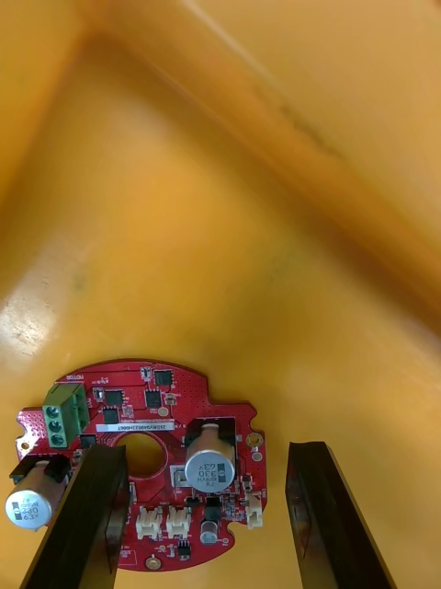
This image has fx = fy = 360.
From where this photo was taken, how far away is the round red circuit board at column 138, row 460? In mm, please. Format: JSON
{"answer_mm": 134}
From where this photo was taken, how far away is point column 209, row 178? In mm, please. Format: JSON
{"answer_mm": 101}
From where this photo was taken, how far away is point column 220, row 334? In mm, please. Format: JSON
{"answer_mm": 119}
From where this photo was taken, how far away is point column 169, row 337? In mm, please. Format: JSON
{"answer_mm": 120}
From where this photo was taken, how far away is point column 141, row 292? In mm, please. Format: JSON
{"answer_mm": 114}
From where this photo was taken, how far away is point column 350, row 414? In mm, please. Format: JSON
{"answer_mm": 129}
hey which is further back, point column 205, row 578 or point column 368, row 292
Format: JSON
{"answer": "point column 205, row 578"}
